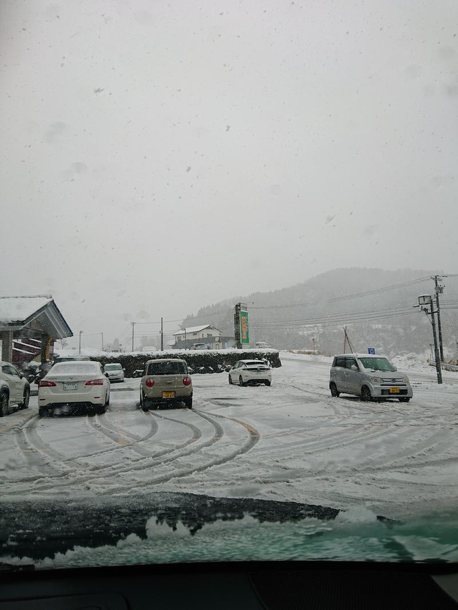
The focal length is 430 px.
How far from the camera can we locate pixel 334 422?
9.95 m

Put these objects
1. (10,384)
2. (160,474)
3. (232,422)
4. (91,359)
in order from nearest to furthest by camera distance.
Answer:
(160,474)
(232,422)
(10,384)
(91,359)

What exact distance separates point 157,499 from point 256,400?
10.9 metres

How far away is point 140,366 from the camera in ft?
115

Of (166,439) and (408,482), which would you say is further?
(166,439)

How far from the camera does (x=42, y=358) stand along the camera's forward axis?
31.4 meters

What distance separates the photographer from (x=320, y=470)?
564cm

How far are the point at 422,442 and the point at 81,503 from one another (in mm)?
5805

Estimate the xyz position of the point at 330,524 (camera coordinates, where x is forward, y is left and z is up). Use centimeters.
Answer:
(338, -80, -173)

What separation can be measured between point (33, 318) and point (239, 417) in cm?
1695

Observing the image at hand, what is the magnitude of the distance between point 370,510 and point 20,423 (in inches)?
367

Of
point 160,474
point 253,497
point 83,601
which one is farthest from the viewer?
point 160,474

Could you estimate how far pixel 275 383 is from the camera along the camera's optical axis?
23.3 metres

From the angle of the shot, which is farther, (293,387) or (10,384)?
(293,387)

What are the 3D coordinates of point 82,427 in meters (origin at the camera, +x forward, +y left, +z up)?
(9.91, 3.37, -2.83)

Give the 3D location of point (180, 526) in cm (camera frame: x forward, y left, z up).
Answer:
(337, 38, -174)

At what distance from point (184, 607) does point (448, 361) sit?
4069cm

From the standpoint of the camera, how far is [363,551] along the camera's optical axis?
2.68 meters

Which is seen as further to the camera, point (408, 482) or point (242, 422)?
point (242, 422)

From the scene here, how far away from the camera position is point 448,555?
8.38ft

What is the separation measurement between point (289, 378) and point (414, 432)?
18423 millimetres

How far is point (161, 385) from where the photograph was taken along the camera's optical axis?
13133 mm

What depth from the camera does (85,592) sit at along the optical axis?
7.16 feet
